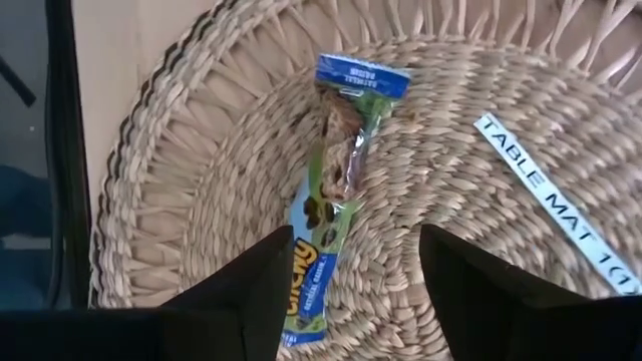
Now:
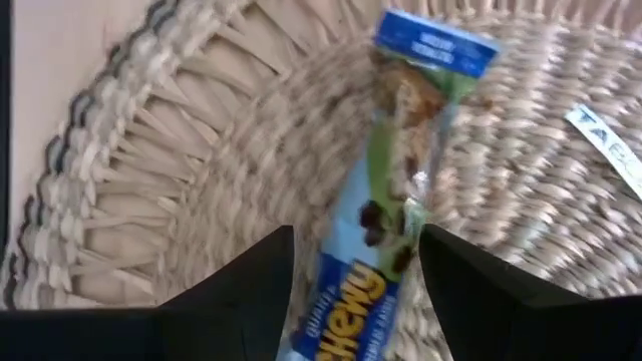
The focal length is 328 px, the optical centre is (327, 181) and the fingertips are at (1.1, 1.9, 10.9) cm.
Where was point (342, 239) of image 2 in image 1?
[293, 223]
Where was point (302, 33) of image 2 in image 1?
[275, 65]
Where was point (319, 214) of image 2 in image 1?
[288, 203]
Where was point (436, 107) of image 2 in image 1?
[358, 127]
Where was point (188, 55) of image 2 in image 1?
[193, 88]
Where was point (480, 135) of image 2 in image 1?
[407, 141]
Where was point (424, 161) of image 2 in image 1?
[346, 169]
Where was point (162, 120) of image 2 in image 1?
[179, 137]
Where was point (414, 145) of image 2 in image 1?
[338, 158]
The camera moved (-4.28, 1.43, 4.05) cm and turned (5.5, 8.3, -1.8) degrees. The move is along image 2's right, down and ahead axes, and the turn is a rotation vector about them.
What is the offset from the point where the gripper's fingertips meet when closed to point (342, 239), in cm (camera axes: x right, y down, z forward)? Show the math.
Same point in image 1: (293, 223)
Lens distortion: small
With the camera's turn undone = (293, 223) rotated by (-5.5, -8.3, 1.8) degrees = (241, 255)
Parallax in x = 241 - 342 = -101 px
Pixels from centre = 241 - 327 = -86 px
Depth = (focal length · move right - pixels from centre · move ahead) / parallax = (328 · (-4.28) - (-86) · 4.05) / (-101) = (-1403.84 - (-348.3)) / (-101) = -1055.54 / (-101) = 10.5 cm
Right of the camera = (x - centre x) · depth / focal length = (342 - 327) · 10.5 / 328 = 0.5 cm
Down from the camera = (y - centre y) · depth / focal length = (239 - 181) · 10.5 / 328 = 1.9 cm
Offset = (right, down, depth) - fingertips = (0.5, 1.9, 10.5) - (1.1, 1.9, 10.9) = (-0.6, 0.0, -0.4) cm
Would the fingertips close on that exact spot? yes
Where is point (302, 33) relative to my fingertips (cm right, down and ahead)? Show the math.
Same point in image 1: (275, 65)
Lens distortion: small
With the camera's turn undone = (275, 65) rotated by (-5.5, -8.3, 1.8) degrees = (230, 94)
Parallax in x = 230 - 302 = -72 px
Pixels from centre = 230 - 327 = -97 px
Depth = (focal length · move right - pixels from centre · move ahead) / parallax = (328 · (-4.28) - (-97) · 4.05) / (-72) = (-1403.84 - (-392.85)) / (-72) = -1010.99 / (-72) = 14.0 cm
Right of the camera = (x - centre x) · depth / focal length = (302 - 327) · 14.0 / 328 = -1.1 cm
Down from the camera = (y - centre y) · depth / focal length = (33 - 181) · 14.0 / 328 = -6.3 cm
Offset = (right, down, depth) - fingertips = (-1.1, -6.3, 14.0) - (1.1, 1.9, 10.9) = (-2.2, -8.2, 3.1) cm
Would the fingertips close on that exact spot? no
